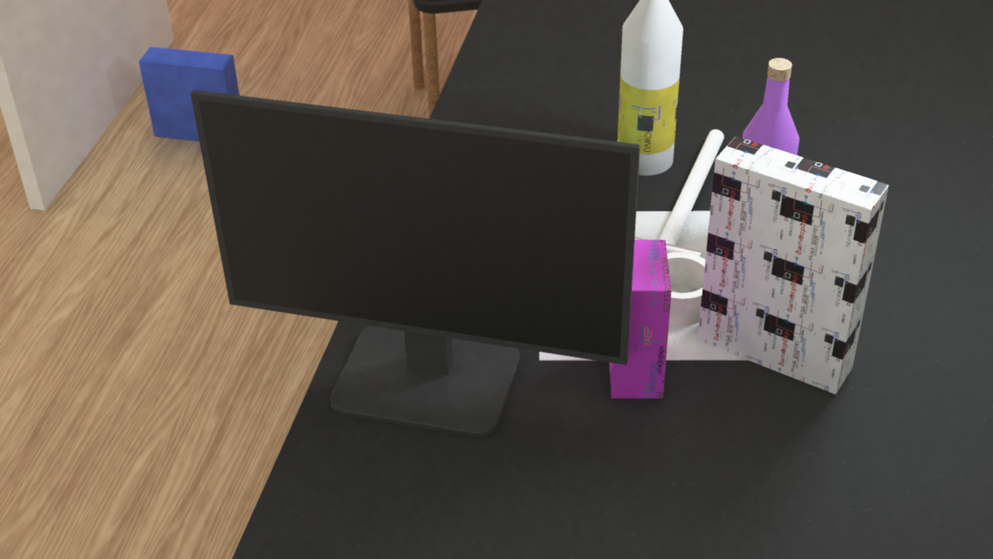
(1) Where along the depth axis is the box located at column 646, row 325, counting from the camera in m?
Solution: 1.71
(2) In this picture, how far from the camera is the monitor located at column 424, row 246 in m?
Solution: 1.68
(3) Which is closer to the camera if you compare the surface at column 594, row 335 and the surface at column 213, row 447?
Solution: surface at column 594, row 335
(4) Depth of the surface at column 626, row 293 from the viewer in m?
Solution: 1.65
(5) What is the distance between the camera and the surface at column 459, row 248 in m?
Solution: 1.66
